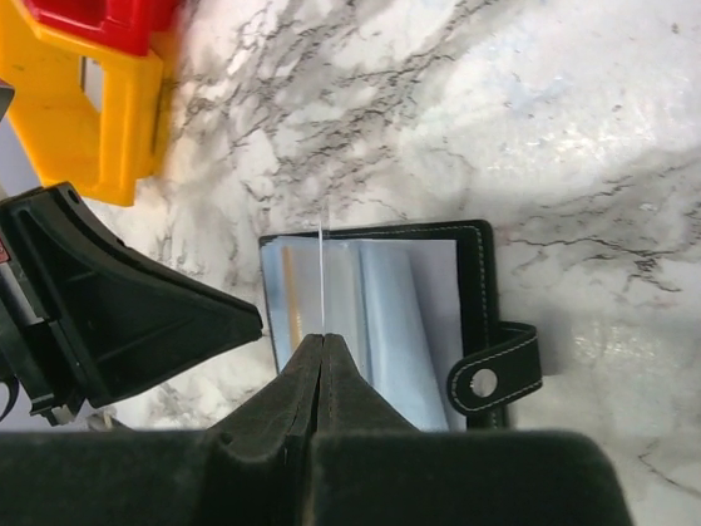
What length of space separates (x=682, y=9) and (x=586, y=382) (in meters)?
0.118

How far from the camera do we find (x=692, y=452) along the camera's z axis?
0.152 metres

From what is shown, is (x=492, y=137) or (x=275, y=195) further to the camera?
(x=275, y=195)

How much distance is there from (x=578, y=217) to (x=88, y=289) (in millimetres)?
207

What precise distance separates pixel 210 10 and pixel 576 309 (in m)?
0.275

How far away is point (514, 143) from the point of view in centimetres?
17.8

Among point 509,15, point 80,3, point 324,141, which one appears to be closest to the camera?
point 509,15

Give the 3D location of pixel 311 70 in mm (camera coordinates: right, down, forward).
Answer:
(-20, -96, 250)

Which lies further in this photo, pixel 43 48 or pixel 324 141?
pixel 43 48

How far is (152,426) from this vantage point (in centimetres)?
54.0

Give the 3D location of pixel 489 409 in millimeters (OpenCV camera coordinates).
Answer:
(49, 52, 171)

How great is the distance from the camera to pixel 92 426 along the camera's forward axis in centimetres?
74.8

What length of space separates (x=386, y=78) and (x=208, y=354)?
0.159 m

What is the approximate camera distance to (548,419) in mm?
187

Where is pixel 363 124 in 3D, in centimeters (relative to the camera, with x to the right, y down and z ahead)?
(0.6, -6.4, 23.1)

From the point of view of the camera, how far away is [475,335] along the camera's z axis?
19.4 centimetres

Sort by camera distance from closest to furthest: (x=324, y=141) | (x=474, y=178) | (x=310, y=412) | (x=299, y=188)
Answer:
(x=310, y=412)
(x=474, y=178)
(x=324, y=141)
(x=299, y=188)

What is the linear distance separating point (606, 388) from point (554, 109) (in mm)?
97

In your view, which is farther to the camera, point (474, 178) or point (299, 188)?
point (299, 188)

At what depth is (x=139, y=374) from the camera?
239 millimetres

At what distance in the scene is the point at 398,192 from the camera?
222 millimetres

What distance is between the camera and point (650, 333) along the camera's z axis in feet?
0.511

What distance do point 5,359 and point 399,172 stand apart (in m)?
0.193
